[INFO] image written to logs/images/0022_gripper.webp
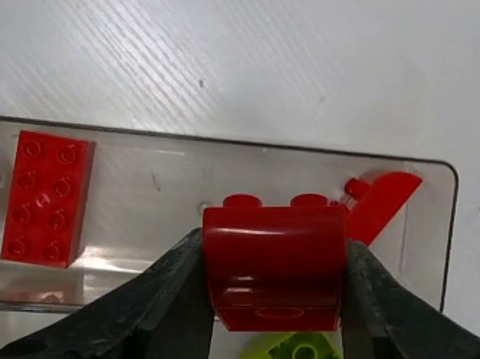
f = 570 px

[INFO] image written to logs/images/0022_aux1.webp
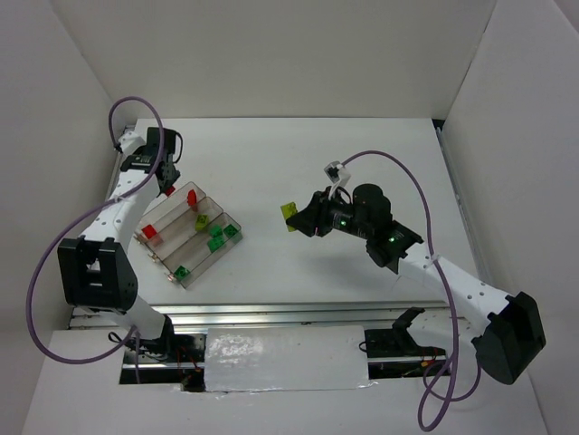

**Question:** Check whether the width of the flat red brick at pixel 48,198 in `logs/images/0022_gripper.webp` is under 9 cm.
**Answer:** yep

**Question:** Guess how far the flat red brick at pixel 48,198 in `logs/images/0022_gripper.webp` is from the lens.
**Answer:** 27 cm

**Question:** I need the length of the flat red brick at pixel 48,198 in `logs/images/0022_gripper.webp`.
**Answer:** 6 cm

